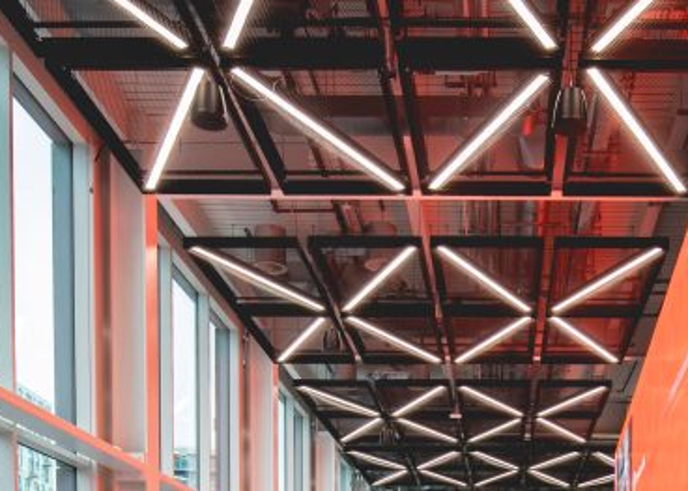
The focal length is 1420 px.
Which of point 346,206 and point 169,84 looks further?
point 346,206

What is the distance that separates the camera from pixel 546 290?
14120 millimetres

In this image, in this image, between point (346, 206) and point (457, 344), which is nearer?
point (346, 206)

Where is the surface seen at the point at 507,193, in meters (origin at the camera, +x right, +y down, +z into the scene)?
(1.23, -0.39, 10.64)

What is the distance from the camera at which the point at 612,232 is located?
45.3 ft

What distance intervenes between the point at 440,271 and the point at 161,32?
19.9 ft

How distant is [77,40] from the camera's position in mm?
9211

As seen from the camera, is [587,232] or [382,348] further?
[382,348]

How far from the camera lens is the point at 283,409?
2217 cm

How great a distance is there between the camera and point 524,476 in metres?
31.0

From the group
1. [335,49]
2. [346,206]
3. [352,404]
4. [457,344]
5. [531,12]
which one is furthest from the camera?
[352,404]

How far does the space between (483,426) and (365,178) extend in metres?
13.0

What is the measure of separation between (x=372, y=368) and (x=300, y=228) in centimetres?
634

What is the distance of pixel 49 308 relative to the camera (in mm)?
11214

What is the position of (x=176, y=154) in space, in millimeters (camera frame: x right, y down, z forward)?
(-1367, -754, 11931)

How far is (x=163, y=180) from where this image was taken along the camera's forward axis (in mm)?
11438

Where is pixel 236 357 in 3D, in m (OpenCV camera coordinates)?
(-1.32, 1.39, 17.87)

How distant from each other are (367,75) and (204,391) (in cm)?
603

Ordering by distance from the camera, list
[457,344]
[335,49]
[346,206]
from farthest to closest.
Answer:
[457,344] → [346,206] → [335,49]

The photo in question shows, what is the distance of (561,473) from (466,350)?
1475 centimetres

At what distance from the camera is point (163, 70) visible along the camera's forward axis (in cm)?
923

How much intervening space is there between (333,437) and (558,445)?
4147mm

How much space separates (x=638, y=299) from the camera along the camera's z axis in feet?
45.9
